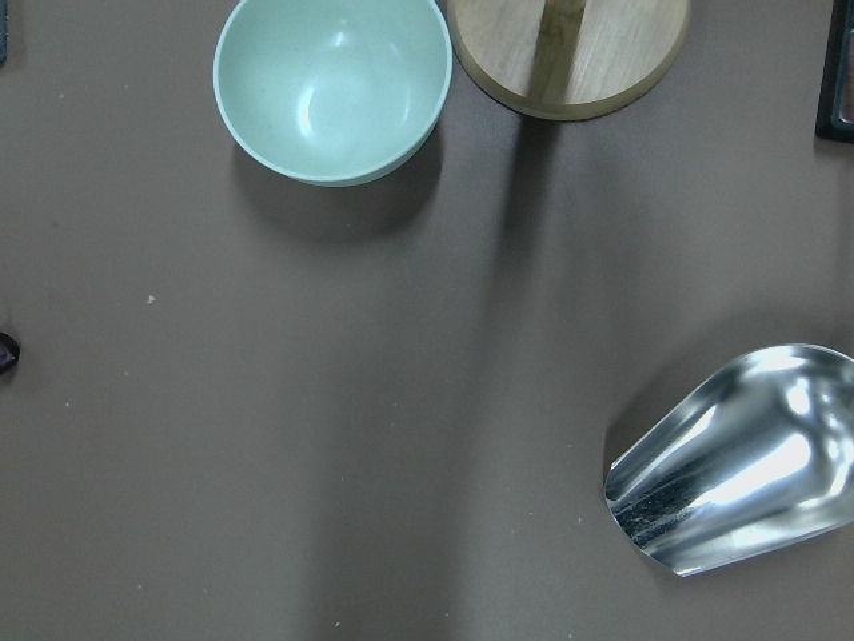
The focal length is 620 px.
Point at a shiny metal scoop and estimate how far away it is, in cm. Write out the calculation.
Location: (742, 474)
Opposite edges: (712, 375), (766, 550)
Span in the image = sqrt((766 - 712)^2 + (550 - 375)^2) = 183 px
Real span: about 9.5 cm
Depth = focal length * real span / span in the image = 620 * 9.5 / 183 = 32.2 cm
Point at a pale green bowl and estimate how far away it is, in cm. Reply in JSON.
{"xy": [330, 87], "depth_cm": 38.9}
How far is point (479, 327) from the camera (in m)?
0.371
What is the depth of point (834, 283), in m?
0.356
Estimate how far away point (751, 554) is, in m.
0.324
